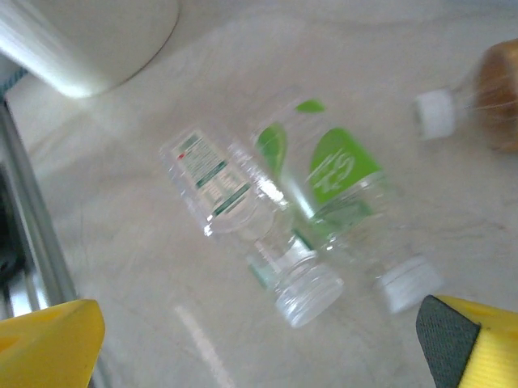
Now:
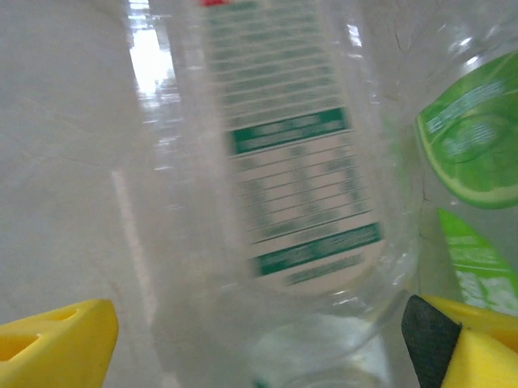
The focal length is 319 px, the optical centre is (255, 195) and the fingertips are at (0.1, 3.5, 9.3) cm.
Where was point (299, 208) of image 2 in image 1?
[221, 192]
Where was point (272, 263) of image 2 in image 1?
[219, 210]
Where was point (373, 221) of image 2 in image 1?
[245, 183]
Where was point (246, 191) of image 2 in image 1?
[205, 195]
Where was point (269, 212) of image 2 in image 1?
[213, 197]
